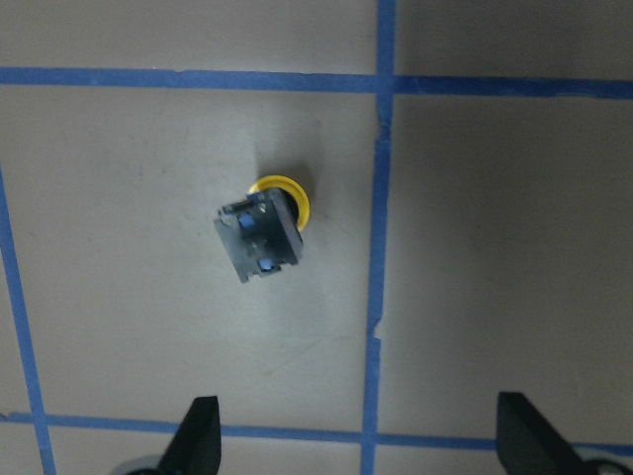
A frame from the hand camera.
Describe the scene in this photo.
A flat greyish surface is divided into sections by straight lines of tape or paint. A dark, blocky object with a round-edged part beside it sits in one of the sections. Dark gripper parts show at the bottom of the view.
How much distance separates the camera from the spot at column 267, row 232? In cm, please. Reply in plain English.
The spot at column 267, row 232 sits 21.2 centimeters from the camera.
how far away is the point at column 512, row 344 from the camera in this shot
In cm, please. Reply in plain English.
Along the camera's viewing axis, the point at column 512, row 344 is 30.3 centimeters out.
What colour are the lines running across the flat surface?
Blue.
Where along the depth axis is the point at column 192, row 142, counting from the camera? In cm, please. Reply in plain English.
Relative to the camera, the point at column 192, row 142 sits at a depth of 27.5 centimeters.
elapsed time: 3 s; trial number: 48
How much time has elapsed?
3 s.
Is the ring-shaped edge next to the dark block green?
No, it's yellow.
